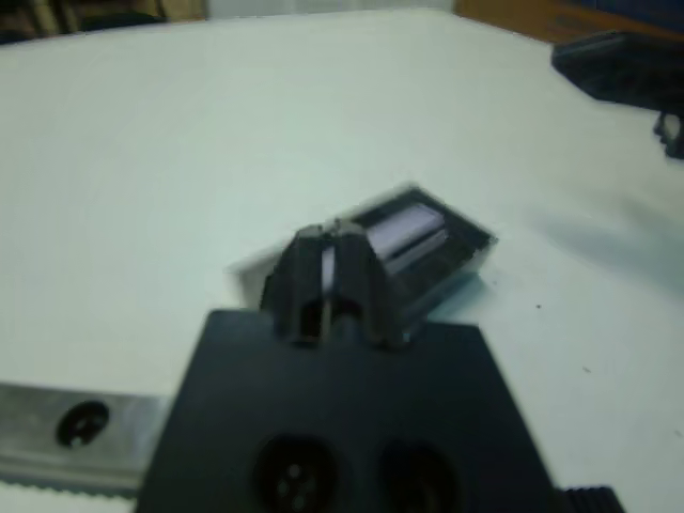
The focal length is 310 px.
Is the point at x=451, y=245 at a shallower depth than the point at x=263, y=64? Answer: Yep
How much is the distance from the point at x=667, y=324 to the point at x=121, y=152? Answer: About 0.346 m
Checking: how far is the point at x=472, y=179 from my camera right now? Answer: About 0.234 m
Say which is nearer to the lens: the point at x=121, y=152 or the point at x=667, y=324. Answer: The point at x=667, y=324
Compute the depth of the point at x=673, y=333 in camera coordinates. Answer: About 0.148 m
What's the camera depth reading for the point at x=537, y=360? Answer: About 0.135 m
